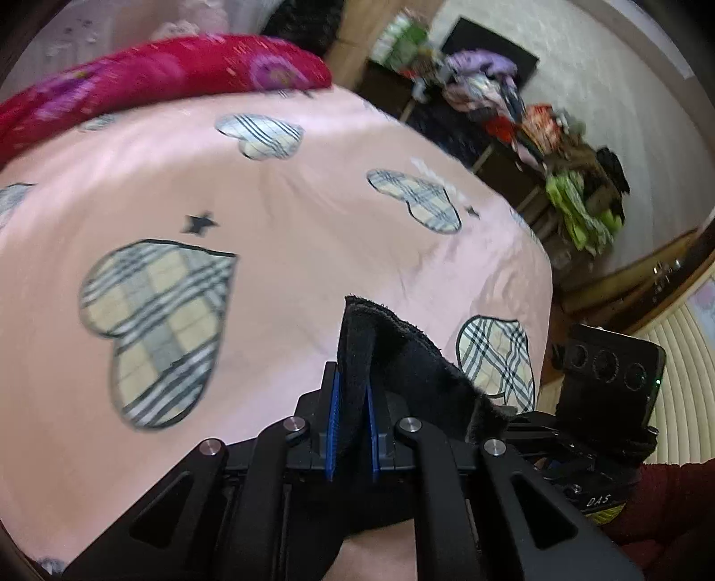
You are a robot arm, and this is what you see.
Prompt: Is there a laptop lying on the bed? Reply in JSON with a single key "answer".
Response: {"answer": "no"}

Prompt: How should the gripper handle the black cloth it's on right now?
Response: Keep a gentle, steady grip and lift it slowly so the fabric doesn't slip or snag.

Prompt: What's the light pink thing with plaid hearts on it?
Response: a bed sheet or bedspread

Prompt: Tell me if the surface at (524,139) is farther away than the pink bedspread located at (313,232). Write 1 for yes and 0 for no.
Response: 1

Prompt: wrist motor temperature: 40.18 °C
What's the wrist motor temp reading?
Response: The wrist motor temperature reads 40.18 °C.

